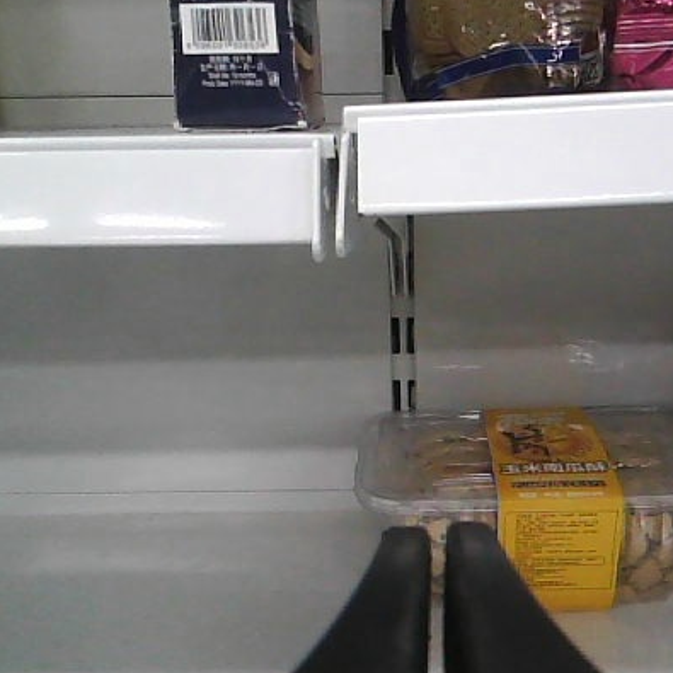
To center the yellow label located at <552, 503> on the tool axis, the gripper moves 7.4 centimetres to the right and 17.6 centimetres down.
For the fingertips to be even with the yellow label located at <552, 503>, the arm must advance 33.3 centimetres.
